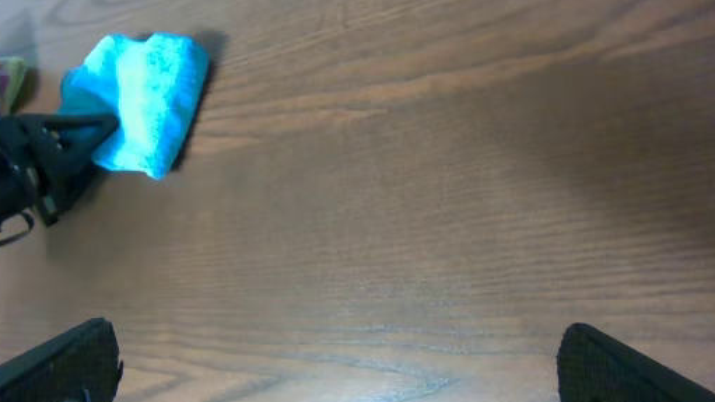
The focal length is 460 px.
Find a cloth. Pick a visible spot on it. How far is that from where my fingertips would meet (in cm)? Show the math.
Where the fingertips would meet: pixel (332, 358), depth: about 9.5 cm
Cloth: pixel (136, 81), depth: about 40.1 cm
Ahead = object depth - fingertip depth = 40.1 - 9.5 = 30.6 cm
Right of the fingertips: about -17.4 cm
Down from the fingertips: about -13.2 cm
Distance = sqrt(ahead^2 + right^2 + down^2) = sqrt(30.6^2 + (-17.4)^2 + (-13.2)^2) = 37.6 cm
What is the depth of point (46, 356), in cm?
7.5
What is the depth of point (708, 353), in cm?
21.5
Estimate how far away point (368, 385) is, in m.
0.279
